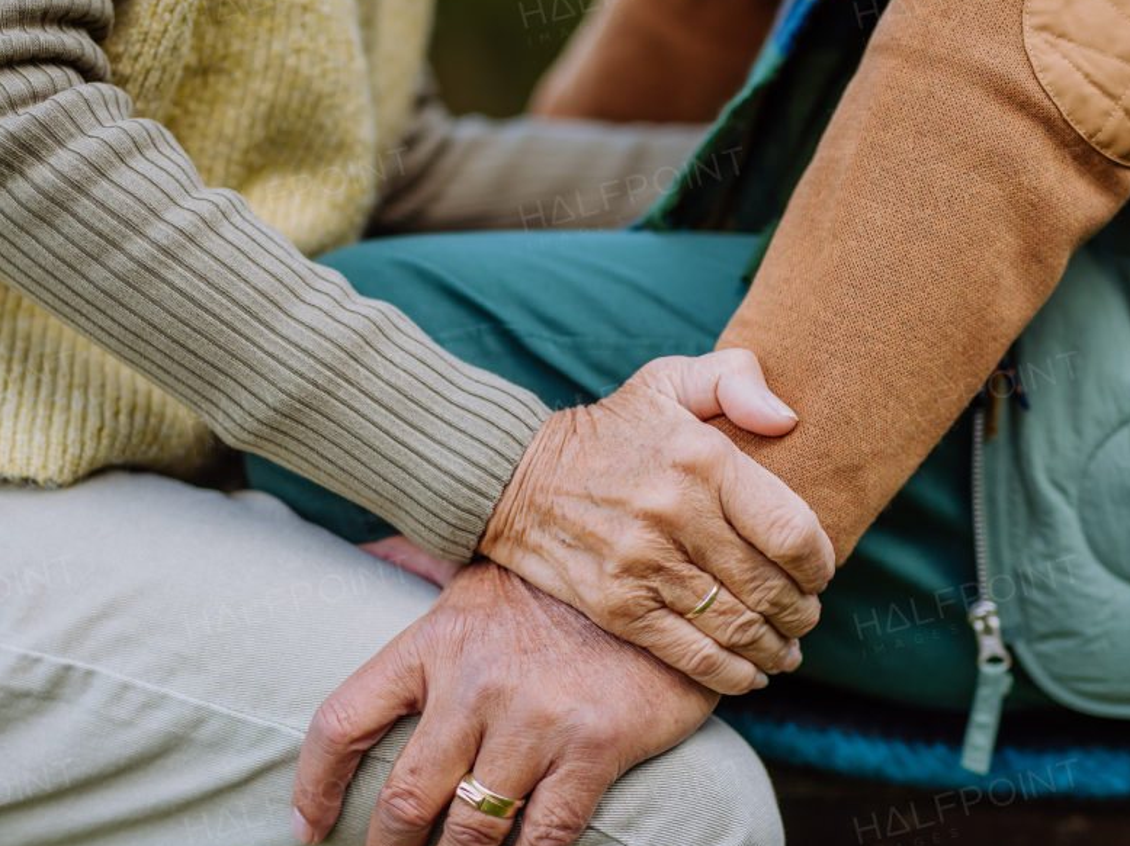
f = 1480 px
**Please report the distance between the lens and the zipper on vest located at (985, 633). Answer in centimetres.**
60.9cm

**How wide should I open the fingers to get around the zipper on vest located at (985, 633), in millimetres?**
13mm

